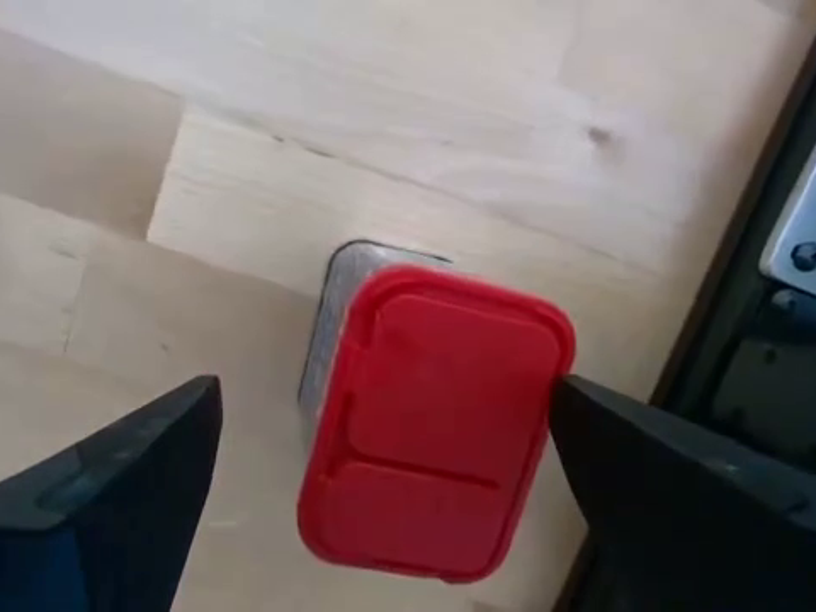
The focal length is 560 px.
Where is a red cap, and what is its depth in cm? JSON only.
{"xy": [456, 347], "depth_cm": 10.6}
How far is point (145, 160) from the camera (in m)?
0.179
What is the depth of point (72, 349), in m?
0.190
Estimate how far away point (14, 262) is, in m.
0.183
